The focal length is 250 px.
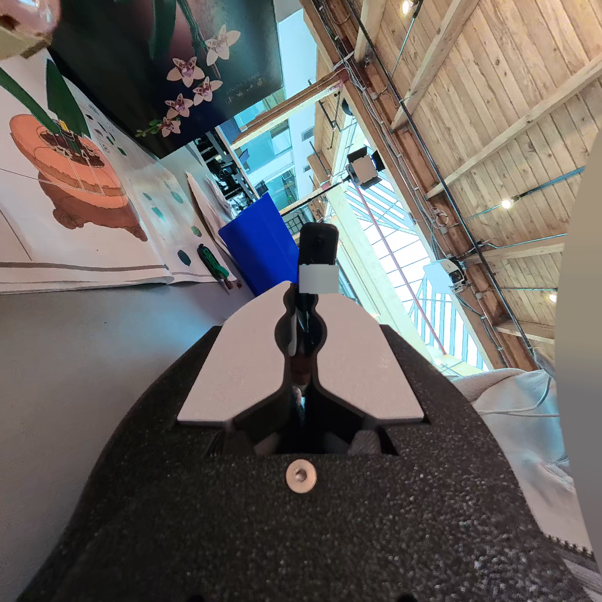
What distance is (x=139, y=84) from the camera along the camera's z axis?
9.31 inches

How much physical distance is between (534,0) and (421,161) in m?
1.994

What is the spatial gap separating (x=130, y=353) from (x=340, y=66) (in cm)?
551.8

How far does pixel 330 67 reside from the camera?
13.227 ft

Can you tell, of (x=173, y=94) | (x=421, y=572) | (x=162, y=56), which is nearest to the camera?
(x=421, y=572)

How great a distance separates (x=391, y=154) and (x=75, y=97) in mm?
4703

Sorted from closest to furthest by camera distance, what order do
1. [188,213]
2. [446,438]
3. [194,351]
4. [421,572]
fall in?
[421,572], [446,438], [194,351], [188,213]

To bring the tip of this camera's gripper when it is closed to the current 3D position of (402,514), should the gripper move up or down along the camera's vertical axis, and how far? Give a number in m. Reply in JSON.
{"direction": "down", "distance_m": 0.046}

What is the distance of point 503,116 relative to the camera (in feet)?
8.711

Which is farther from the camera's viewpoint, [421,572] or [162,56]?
[162,56]

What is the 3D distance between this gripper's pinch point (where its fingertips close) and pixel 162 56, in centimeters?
25.4

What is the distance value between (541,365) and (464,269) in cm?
173.3

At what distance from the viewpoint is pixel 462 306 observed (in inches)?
158.96

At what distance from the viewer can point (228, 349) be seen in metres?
0.085

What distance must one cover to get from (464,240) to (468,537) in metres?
4.747

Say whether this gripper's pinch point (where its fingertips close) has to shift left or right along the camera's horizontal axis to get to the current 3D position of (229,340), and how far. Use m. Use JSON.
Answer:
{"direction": "left", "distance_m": 0.025}

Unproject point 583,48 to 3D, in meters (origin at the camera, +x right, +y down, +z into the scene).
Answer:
(2.134, -1.911, 1.909)

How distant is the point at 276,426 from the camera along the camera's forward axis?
0.248 ft

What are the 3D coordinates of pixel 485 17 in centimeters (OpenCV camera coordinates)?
(174.4, -267.3, 238.3)

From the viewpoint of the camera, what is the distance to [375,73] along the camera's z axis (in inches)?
157.59

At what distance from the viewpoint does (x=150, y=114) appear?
0.886 ft

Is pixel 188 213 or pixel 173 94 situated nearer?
pixel 173 94

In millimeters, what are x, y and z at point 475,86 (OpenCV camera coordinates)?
(1916, -2356, 2769)

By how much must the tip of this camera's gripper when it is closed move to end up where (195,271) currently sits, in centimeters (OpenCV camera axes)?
(-10.5, -2.0, 10.7)

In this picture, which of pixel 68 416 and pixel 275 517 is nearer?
pixel 275 517

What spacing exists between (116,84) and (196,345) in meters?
0.284

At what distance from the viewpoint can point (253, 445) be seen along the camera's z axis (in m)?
0.072
